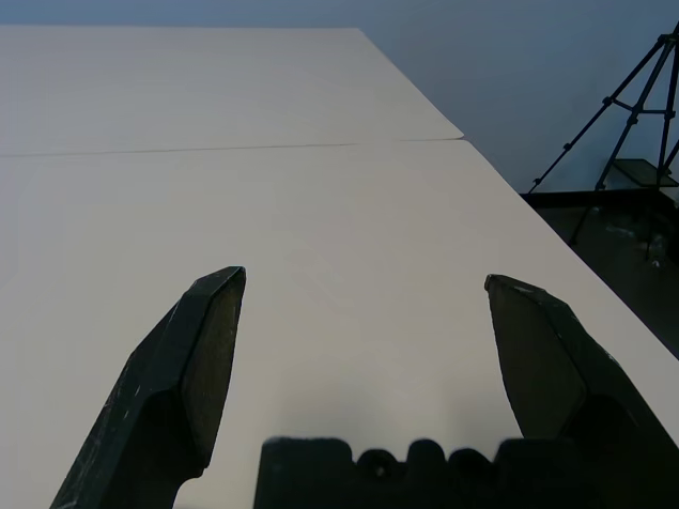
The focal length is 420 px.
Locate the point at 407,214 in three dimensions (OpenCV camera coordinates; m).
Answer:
(0.057, -0.034, 0.353)

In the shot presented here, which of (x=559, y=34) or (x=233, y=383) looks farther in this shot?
(x=559, y=34)

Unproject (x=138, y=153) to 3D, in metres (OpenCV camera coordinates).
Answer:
(-0.193, -0.097, 0.401)

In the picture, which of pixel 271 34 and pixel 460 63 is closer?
pixel 271 34

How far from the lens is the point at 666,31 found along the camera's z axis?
1393 mm

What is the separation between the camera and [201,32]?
2.470 ft

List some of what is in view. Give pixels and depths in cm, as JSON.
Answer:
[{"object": "black tripod", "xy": [636, 108], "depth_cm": 135.5}]

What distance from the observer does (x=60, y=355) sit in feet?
0.735

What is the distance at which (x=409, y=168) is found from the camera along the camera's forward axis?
41.6 centimetres

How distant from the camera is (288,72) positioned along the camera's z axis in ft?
2.021

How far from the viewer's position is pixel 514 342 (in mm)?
112

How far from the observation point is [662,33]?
139.6 cm

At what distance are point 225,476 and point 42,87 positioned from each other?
1.834ft

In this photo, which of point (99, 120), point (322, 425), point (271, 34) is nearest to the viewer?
point (322, 425)

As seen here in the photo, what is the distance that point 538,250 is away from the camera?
1.077ft

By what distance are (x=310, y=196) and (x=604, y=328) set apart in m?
0.238

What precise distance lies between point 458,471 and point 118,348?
0.219 m

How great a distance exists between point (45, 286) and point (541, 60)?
4.999ft
